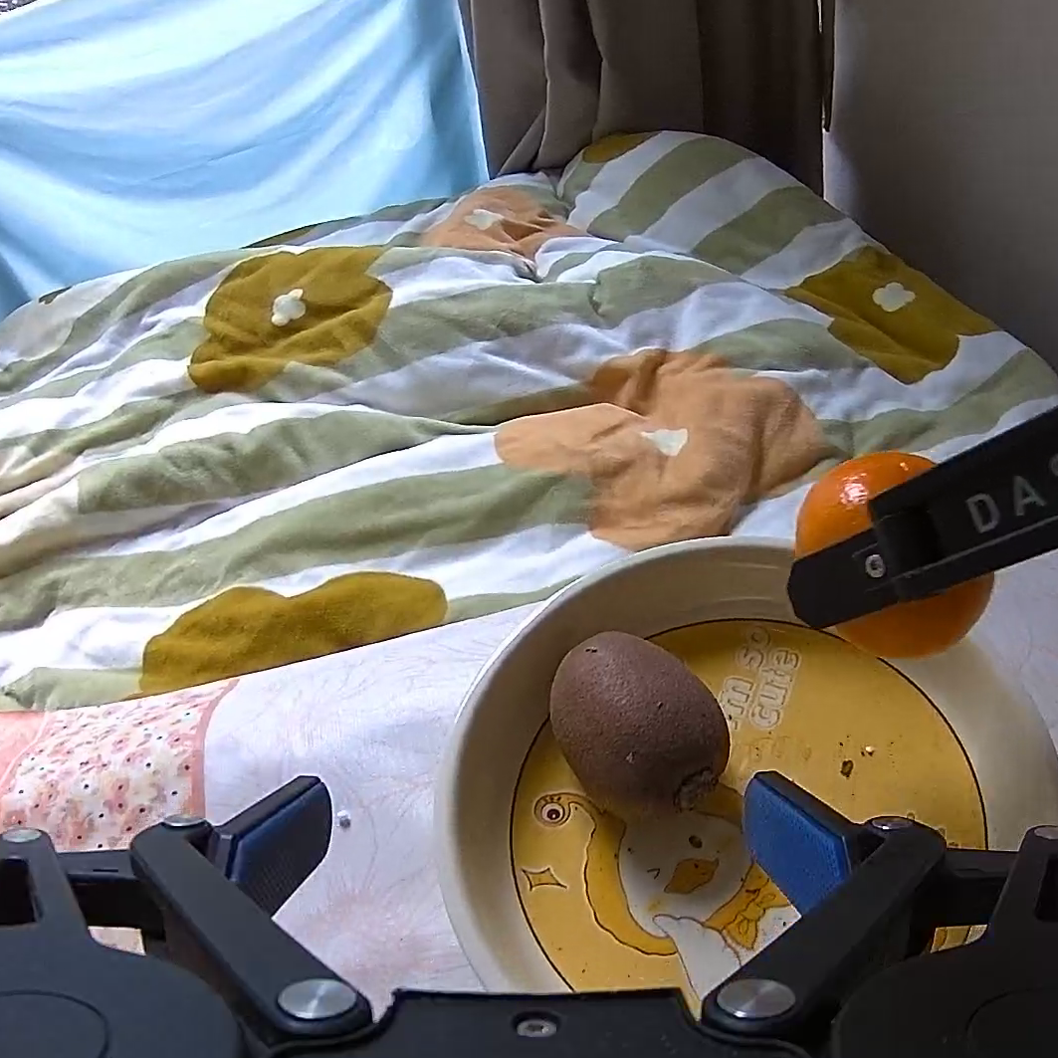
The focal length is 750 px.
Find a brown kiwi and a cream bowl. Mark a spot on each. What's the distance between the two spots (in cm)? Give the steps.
Brown kiwi: pixel (636, 719), depth ≈ 22.1 cm
Cream bowl: pixel (1022, 714), depth ≈ 21.1 cm
Offset in the image plane ≈ 13.4 cm
Depth offset = 22.1 - 21.1 = 1.0 cm
Straight-line distance = sqrt(offset in the image plane^2 + depth offset^2) = sqrt(13.4^2 + 1.0^2) = 13.4 cm
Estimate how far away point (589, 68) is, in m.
0.868
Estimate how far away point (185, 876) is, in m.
0.083
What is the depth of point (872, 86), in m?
0.899
